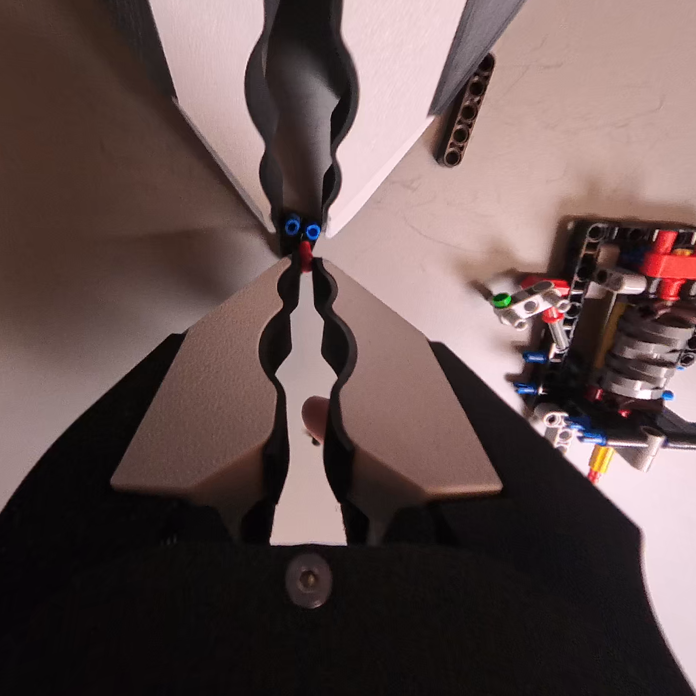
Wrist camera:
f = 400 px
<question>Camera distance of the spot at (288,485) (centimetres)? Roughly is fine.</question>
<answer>21 centimeters from the camera.</answer>
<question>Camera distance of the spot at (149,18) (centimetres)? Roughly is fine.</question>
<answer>7 centimeters from the camera.</answer>
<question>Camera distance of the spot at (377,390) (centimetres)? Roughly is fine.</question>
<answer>8 centimeters from the camera.</answer>
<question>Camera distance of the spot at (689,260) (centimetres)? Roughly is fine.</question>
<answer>15 centimeters from the camera.</answer>
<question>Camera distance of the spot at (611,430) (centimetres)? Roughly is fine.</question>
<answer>17 centimeters from the camera.</answer>
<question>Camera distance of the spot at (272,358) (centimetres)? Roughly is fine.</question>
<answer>10 centimeters from the camera.</answer>
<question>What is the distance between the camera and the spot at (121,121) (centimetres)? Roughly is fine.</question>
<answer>It's roughly 13 centimeters from the lens.</answer>
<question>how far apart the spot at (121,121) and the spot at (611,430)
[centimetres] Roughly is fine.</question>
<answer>Somewhere around 22 centimeters.</answer>
